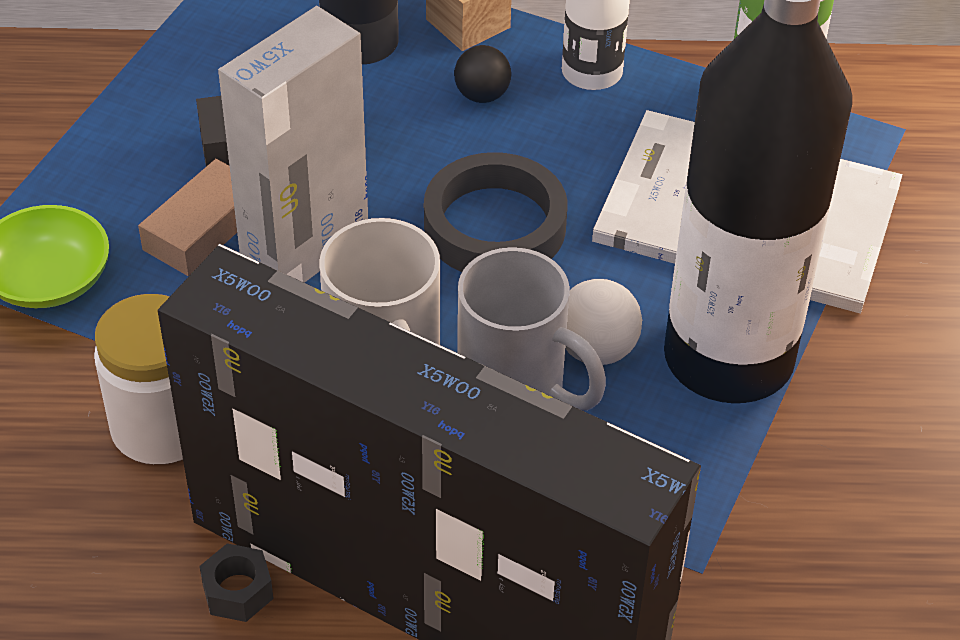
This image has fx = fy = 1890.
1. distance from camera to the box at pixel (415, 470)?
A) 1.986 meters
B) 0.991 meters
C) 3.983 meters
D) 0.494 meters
B
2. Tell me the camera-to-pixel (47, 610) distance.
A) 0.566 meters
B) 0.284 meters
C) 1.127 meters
C
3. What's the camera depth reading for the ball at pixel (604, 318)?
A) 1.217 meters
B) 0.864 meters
A
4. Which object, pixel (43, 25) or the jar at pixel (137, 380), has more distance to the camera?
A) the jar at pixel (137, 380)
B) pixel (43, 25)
B
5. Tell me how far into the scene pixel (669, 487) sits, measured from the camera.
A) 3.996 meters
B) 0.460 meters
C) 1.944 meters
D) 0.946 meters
D
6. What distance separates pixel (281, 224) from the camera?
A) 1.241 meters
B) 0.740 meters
A
